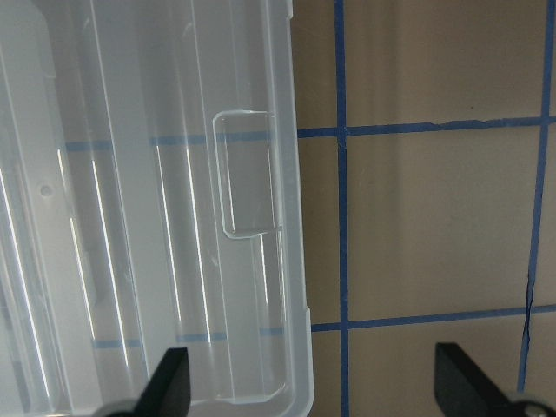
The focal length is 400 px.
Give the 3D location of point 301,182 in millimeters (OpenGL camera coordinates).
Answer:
(25, 31, -466)

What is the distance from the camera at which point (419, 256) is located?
494 millimetres

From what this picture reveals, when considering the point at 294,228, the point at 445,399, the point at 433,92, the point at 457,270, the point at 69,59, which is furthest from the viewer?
the point at 457,270

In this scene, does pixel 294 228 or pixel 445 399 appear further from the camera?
pixel 294 228

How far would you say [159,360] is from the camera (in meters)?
0.476

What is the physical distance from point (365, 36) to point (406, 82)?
0.219 feet

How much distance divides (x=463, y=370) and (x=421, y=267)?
1.288ft

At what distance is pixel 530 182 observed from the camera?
1.586 ft

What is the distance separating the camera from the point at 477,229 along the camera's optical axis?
0.492 meters

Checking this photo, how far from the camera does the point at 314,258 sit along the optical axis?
486 millimetres

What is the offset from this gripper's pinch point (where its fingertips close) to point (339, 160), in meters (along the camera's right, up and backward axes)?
(0.056, 0.113, -0.301)

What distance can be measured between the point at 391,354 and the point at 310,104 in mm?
332

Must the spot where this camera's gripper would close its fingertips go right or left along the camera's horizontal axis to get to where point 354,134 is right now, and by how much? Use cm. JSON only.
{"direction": "right", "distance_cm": 7.3}

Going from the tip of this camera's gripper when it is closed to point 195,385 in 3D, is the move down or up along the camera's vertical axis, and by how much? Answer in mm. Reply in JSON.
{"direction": "down", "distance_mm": 153}

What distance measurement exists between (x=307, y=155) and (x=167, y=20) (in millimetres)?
203

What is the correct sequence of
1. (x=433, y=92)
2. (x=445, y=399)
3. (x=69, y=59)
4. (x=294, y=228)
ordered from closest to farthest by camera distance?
(x=445, y=399) < (x=294, y=228) < (x=69, y=59) < (x=433, y=92)

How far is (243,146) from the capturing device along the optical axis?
1.425 feet

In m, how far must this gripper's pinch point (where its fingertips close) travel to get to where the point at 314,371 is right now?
0.391

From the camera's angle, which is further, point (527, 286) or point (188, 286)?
point (527, 286)

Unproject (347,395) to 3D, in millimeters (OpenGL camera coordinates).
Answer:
(89, -246, -530)

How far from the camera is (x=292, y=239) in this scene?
0.980ft

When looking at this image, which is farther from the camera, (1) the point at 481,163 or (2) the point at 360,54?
(1) the point at 481,163

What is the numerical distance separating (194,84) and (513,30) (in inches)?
13.99

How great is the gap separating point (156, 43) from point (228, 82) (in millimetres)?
84

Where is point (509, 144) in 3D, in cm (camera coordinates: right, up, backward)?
(26.8, 7.5, -47.1)

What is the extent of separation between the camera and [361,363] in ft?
1.710

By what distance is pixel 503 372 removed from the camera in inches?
21.27
